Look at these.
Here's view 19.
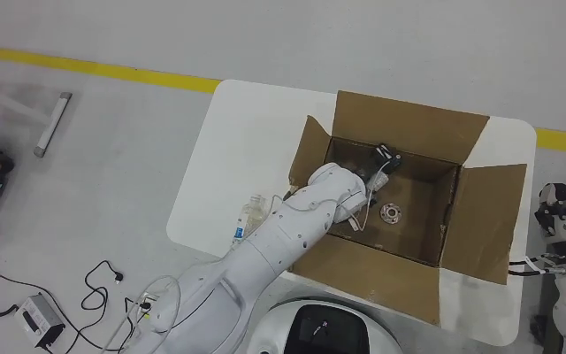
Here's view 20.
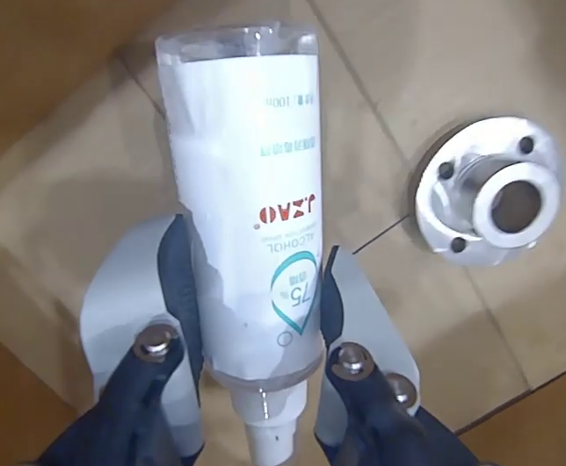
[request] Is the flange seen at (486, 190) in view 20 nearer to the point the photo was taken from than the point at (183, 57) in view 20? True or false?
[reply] false
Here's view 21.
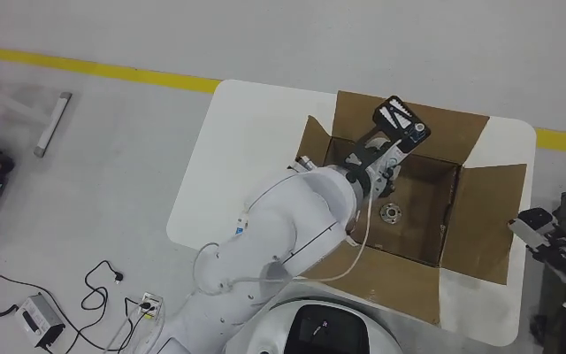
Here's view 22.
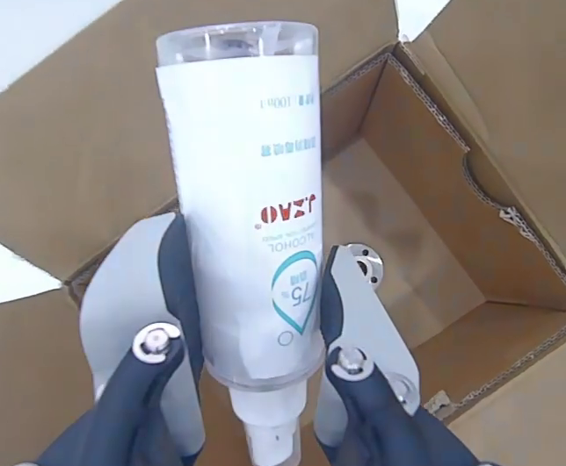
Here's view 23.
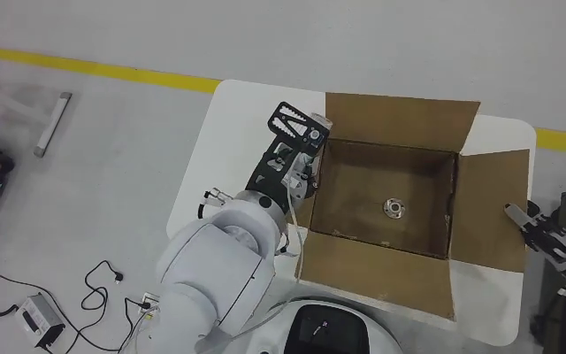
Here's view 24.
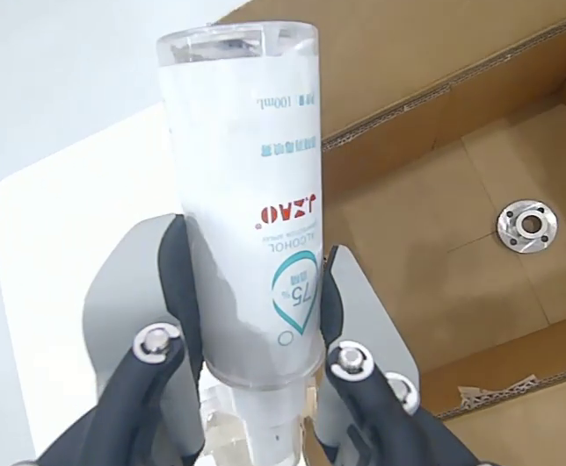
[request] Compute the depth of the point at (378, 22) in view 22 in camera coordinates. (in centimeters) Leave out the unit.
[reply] 29.9
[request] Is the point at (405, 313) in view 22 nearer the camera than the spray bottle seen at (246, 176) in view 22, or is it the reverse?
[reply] spray bottle seen at (246, 176) in view 22
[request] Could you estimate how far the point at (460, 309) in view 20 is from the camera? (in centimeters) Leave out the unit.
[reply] 18.2
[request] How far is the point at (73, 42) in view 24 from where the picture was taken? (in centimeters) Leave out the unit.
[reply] 138.7
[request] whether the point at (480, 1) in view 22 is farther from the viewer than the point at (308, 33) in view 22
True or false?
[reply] true
